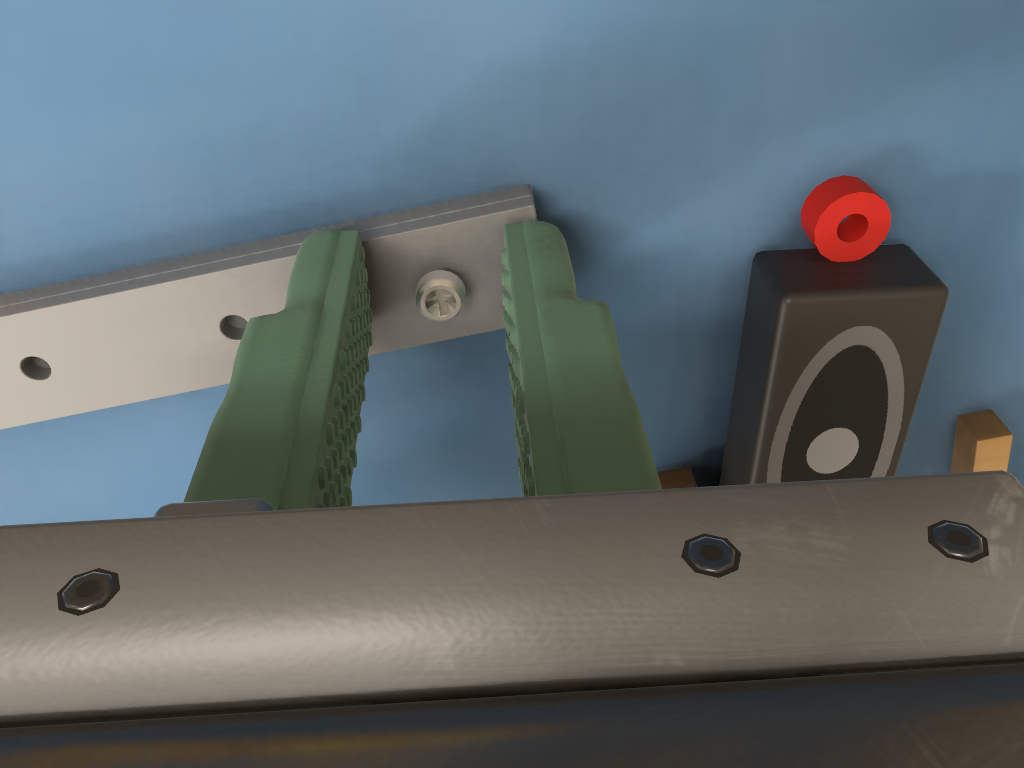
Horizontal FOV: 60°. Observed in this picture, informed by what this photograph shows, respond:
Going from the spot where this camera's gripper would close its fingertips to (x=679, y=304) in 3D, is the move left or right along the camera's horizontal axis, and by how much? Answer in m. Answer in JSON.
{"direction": "right", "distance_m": 0.049}

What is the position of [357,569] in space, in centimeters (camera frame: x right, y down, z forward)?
(-1.3, 1.5, 7.2)

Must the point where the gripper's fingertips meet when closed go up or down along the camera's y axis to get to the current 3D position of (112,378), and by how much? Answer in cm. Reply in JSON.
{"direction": "down", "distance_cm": 1.9}

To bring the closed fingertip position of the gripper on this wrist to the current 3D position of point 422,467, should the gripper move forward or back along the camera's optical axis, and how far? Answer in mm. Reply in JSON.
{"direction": "forward", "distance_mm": 41}

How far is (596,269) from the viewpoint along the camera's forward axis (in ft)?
0.578

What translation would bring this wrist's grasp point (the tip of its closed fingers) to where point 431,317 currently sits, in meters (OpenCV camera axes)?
(-0.001, 0.008, -0.001)

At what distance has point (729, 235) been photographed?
0.570 ft

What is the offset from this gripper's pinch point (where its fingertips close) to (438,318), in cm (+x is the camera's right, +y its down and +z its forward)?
(0.1, 0.8, -0.1)

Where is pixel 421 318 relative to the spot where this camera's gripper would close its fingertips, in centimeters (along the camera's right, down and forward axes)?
(-0.3, 0.8, 0.6)

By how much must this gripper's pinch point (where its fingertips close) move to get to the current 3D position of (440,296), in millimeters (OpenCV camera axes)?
(1, 4, 0)

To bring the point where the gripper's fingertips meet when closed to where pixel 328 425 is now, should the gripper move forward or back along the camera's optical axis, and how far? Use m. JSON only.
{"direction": "back", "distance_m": 0.051}

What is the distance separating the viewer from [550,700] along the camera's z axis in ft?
0.203

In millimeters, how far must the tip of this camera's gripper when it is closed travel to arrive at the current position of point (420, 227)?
9

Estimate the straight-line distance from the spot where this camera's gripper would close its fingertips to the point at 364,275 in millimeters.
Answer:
14

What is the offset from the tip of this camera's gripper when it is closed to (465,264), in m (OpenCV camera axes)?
(0.005, -0.002, 0.000)

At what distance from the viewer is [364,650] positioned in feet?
0.215

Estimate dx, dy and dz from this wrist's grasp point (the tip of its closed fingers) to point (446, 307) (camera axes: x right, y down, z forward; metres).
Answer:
(0.002, 0.006, 0.001)
